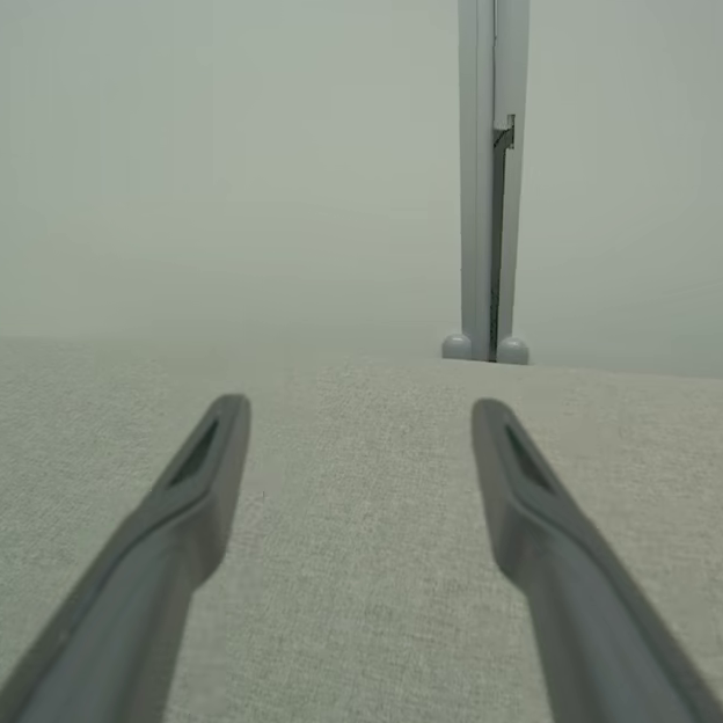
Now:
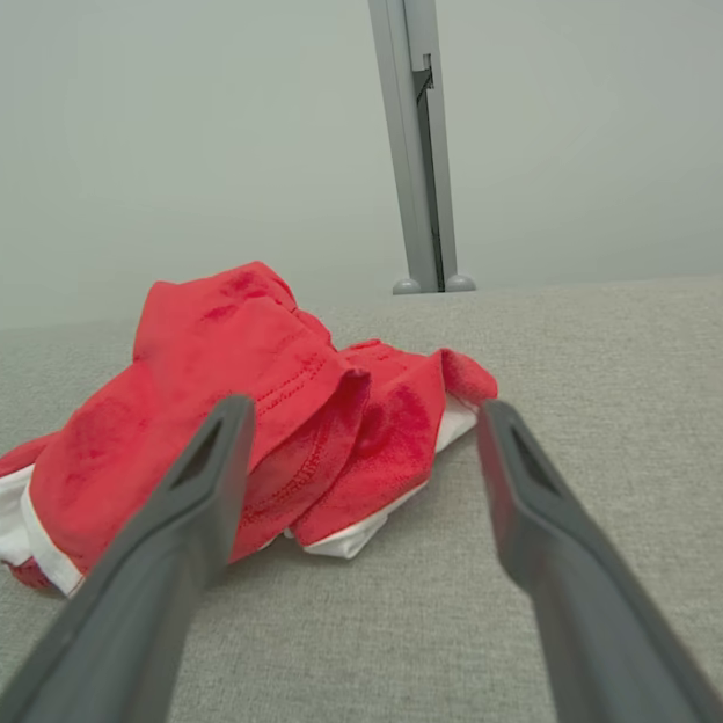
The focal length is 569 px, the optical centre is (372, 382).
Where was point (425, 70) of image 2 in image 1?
[507, 129]
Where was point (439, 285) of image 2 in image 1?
[492, 347]
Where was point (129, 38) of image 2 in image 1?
[214, 65]
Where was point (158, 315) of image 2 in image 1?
moved
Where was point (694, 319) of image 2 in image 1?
out of view
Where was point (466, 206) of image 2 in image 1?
[530, 269]
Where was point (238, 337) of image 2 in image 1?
moved
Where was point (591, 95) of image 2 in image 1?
[677, 175]
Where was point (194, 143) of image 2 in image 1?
[263, 173]
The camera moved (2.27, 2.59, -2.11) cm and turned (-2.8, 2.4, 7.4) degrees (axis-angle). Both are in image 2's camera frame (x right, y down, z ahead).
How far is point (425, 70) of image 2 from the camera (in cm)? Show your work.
In image 1: (507, 129)
Lens distortion: small
With the camera's turn undone = (507, 129) rotated by (2.8, -2.4, -7.4) degrees = (449, 83)
Parallax in x = 449 - 425 = 24 px
Pixels from centre = 449 - 372 = 77 px
Depth = (focal length * move right - pixels from centre * move ahead) / parallax = (569 * 2.27 - 77 * (-2.11)) / 24 = (1291.63 - (-162.47)) / 24 = 1454.1 / 24 = 60.6 cm
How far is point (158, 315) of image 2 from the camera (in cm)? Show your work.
In image 1: it moved, so can't triangulate
Depth by eye: about 25.3 cm
